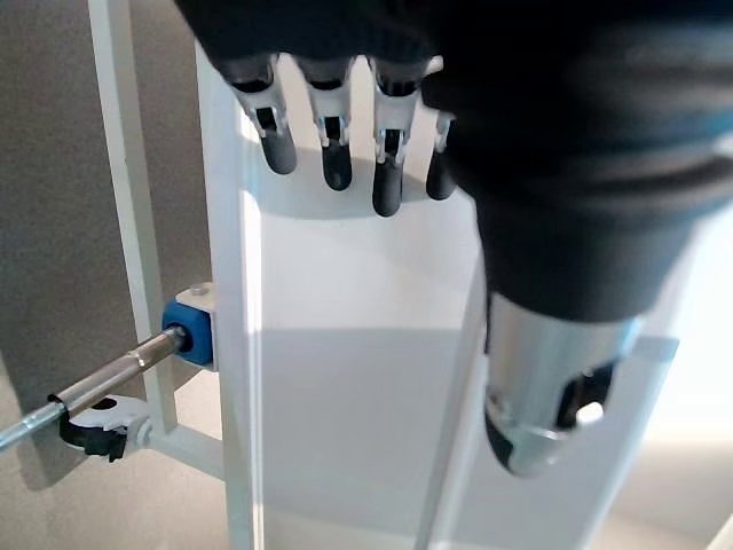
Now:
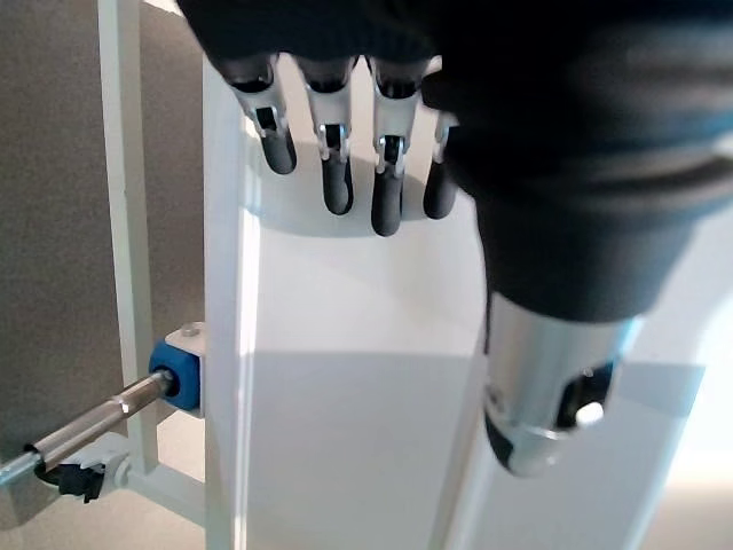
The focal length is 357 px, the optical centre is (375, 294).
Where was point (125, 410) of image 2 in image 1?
[142, 364]
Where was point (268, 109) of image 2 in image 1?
on the gripper
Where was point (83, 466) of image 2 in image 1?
[105, 429]
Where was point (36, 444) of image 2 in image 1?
[58, 394]
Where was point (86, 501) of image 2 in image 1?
[111, 460]
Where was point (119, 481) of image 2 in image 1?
[141, 442]
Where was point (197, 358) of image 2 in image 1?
[208, 314]
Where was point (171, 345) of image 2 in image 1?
[181, 303]
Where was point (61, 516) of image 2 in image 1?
[88, 477]
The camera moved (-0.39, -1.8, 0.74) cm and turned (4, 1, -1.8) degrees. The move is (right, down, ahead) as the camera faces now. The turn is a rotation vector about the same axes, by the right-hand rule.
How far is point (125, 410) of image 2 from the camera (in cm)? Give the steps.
Same point in image 1: (142, 364)
Lens distortion: small
Without the rotation = (142, 364) rotated by (-4, -1, 1.8) degrees = (127, 384)
Disparity in y = 384 − 410 = -26 px
Pixels from centre = 384 − 294 = 90 px
Depth = (focal length × move down − pixels from centre × move ahead) / disparity = (357 × (-1.8) − 90 × 0.74) / (-26) = (-642.6 − 66.6) / (-26) = -709.2 / (-26) = 27.3 cm
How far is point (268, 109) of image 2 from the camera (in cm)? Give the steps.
Same point in image 1: it moves with the camera, so can't triangulate
Depth ≈ 13.4 cm
